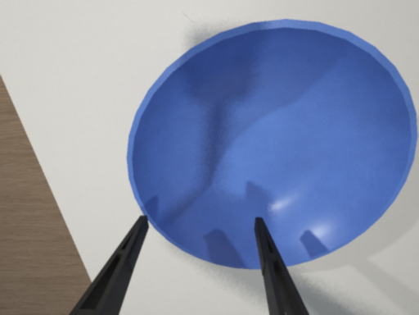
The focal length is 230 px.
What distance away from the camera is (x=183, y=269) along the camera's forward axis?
0.23m

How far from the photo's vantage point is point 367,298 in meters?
0.24

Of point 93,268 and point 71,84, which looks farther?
point 93,268

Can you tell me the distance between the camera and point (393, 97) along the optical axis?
11.1cm

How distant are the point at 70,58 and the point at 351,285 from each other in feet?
1.02

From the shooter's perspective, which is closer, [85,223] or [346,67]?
[346,67]

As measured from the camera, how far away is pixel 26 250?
4.583ft

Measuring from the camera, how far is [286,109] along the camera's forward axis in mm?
146

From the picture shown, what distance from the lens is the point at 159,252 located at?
0.22 metres

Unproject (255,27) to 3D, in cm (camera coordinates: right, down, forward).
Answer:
(1.9, -5.4, 9.5)

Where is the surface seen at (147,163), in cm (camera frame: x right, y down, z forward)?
(-3.8, 0.4, 14.1)

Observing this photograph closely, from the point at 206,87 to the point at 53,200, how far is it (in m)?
1.38

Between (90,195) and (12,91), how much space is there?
0.09 m

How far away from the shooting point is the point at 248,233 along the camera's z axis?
178 mm

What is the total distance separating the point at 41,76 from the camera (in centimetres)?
14.4

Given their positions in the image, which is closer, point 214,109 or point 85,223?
point 214,109

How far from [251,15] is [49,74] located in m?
0.13
